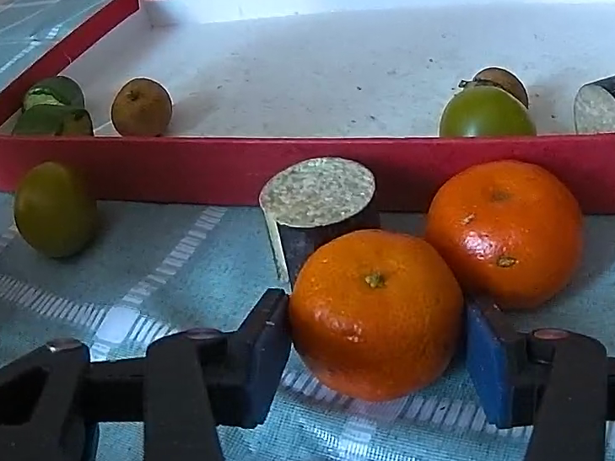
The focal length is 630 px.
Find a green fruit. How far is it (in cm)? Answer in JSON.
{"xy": [482, 107], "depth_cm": 20.8}
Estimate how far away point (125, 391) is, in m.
0.083
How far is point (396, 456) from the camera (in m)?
0.138
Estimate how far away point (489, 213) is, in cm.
16.4
